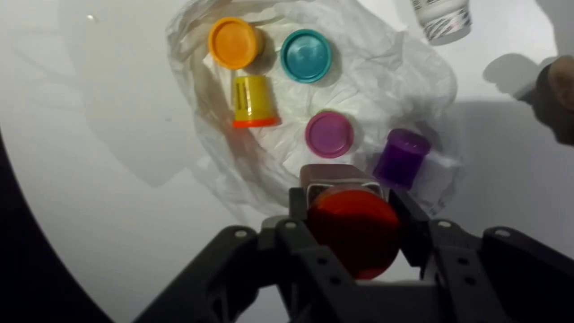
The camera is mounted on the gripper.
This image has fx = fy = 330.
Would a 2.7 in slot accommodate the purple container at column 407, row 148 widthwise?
Yes.
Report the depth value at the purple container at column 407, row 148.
34.2 cm.
